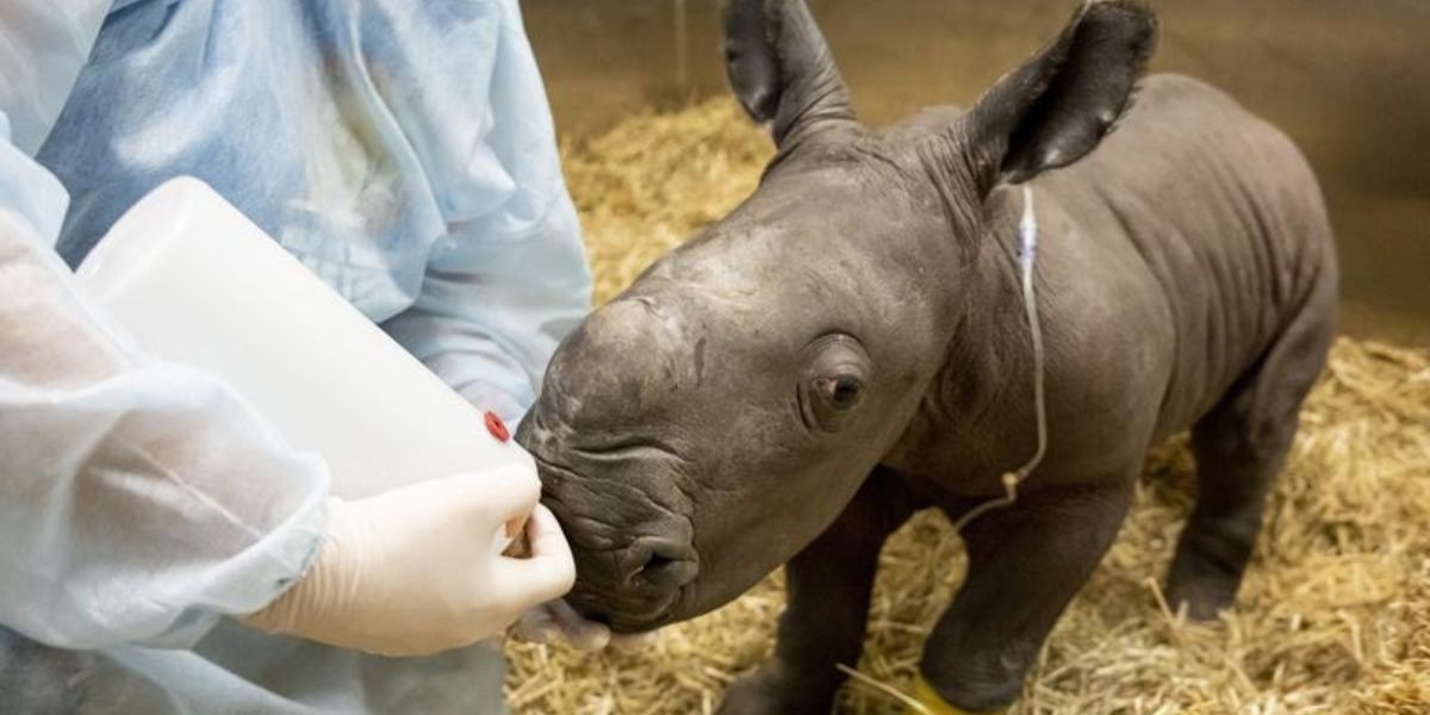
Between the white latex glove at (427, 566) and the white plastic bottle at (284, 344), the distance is 11.8 cm.
